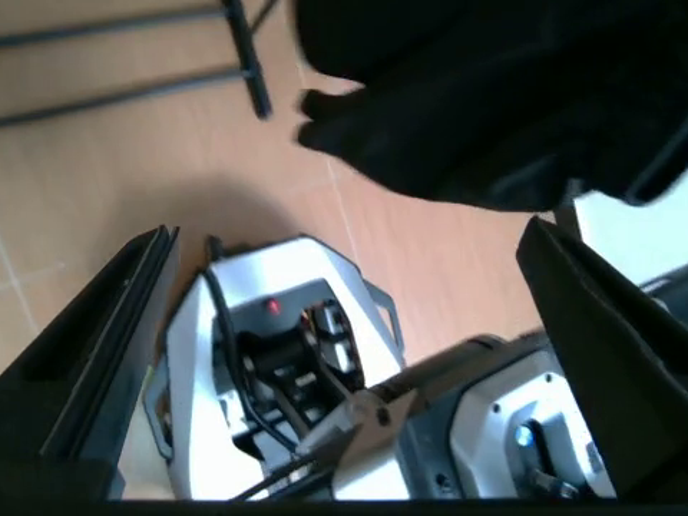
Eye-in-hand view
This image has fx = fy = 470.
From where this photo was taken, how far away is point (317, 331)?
around 45.6 in
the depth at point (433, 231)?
around 60.0 in
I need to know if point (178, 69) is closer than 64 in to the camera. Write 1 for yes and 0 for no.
1
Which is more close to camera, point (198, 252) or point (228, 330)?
point (228, 330)
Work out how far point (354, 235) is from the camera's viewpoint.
around 54.9 in
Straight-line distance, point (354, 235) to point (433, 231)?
around 11.3 in
